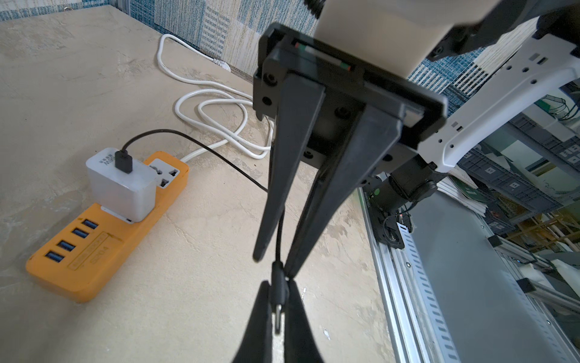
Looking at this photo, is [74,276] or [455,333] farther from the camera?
[455,333]

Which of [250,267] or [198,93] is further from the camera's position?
[198,93]

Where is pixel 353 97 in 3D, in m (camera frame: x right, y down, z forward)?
(0.032, -0.033, 0.090)

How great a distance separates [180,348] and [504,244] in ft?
2.880

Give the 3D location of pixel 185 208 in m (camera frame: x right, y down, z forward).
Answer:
(-0.124, 0.040, 0.265)

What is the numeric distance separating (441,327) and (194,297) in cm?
40.1

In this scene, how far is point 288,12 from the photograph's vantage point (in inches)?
20.59

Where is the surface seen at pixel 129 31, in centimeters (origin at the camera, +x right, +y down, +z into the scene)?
(-34.4, -30.8, 46.2)

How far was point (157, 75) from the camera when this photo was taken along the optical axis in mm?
406

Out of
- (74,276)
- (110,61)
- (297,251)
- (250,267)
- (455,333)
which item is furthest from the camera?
(110,61)

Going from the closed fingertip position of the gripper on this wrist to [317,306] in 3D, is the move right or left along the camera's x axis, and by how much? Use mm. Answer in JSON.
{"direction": "right", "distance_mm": 48}

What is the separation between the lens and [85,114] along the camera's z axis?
0.933 feet

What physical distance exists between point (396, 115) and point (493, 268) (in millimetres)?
718

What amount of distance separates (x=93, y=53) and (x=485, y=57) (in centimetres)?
89.6

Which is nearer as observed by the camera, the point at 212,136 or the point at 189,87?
the point at 212,136

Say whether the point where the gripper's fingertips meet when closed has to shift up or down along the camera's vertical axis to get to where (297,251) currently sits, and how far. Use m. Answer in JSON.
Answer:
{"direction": "up", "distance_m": 0.017}

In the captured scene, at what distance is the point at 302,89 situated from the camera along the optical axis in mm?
90

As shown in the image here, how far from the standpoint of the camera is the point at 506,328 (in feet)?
1.345

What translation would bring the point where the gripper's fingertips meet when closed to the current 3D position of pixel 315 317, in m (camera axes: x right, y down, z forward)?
(0.045, 0.118, 0.163)

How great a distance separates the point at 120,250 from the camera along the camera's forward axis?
18.3 cm

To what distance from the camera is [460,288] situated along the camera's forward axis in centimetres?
42.5

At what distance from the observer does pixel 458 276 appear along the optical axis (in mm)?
446

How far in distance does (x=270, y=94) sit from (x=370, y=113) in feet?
0.170

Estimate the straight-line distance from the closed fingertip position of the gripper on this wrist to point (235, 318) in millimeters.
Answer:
161

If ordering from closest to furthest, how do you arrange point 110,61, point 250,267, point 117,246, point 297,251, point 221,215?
point 297,251, point 117,246, point 250,267, point 221,215, point 110,61

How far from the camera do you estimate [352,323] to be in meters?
0.277

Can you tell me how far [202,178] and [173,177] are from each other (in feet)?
0.191
